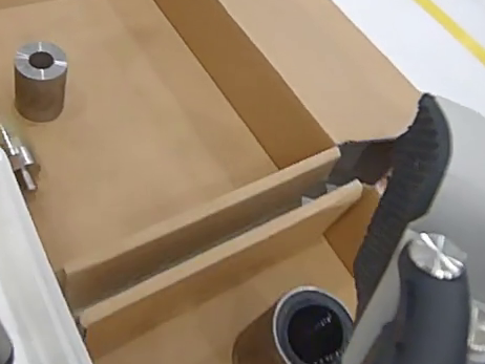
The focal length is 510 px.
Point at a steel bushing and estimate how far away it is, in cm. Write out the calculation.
Position in the image: (41, 78)
Endpoints: (40, 42), (40, 122)
Size in pixels = 122 − 42 = 80 px
Real size ≈ 6.0 cm
Distance = focal length × real size / size in pixels = 510 × 6.0 / 80 = 38.2 cm
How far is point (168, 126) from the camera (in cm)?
41.8
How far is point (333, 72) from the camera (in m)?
0.46
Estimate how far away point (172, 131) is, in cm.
41.5
